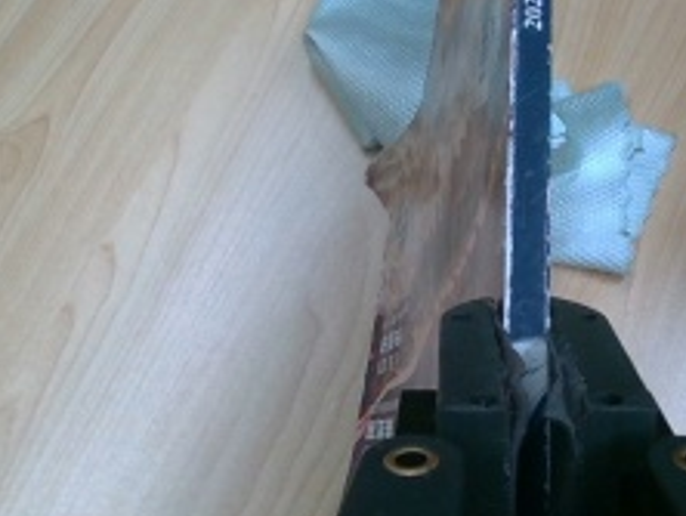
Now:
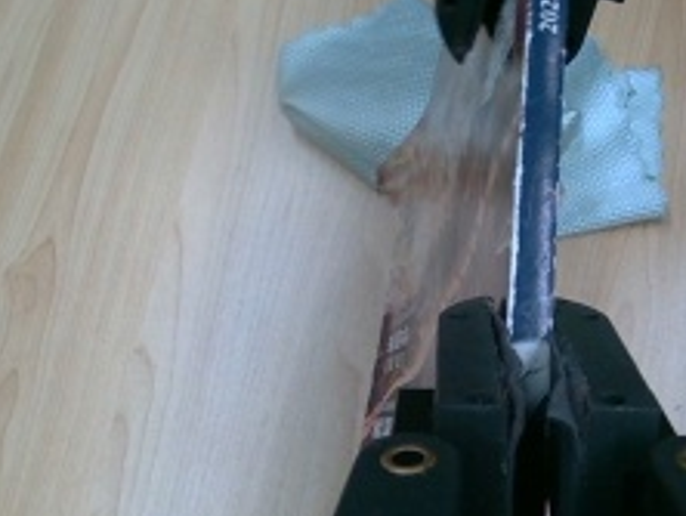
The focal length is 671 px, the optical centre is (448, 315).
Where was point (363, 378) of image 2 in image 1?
[323, 330]
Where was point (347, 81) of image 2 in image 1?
[383, 39]
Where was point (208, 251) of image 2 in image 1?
[202, 168]
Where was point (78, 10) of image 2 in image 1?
out of view
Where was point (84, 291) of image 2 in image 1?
[67, 176]
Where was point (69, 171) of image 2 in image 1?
[83, 55]
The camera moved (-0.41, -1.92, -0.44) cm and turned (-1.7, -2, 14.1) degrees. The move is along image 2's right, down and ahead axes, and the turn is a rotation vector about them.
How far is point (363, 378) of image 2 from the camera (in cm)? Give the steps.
Match in image 1: (323, 330)
Lens distortion: small
Without the rotation = (323, 330) rotated by (1.7, 2, -14.1) degrees = (352, 337)
Parallax in y = 337 − 378 = -41 px
Pixels from centre = 337 − 315 = 22 px
Depth = (focal length × move down − pixels from centre × move ahead) ÷ parallax = (671 × (-1.92) − 22 × (-0.44)) ÷ (-41) = (-1288.32 − (-9.68)) ÷ (-41) = -1278.64 ÷ (-41) = 31.2 cm
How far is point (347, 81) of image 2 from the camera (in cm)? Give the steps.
Match in image 1: (383, 39)
Lens distortion: small
Without the rotation = (383, 39) rotated by (1.7, 2, -14.1) degrees = (338, 39)
Parallax in y = 39 − 81 = -42 px
Pixels from centre = 39 − 315 = -276 px
Depth = (focal length × move down − pixels from centre × move ahead) ÷ parallax = (671 × (-1.92) − (-276) × (-0.44)) ÷ (-42) = (-1288.32 − 121.44) ÷ (-42) = -1409.76 ÷ (-42) = 33.6 cm
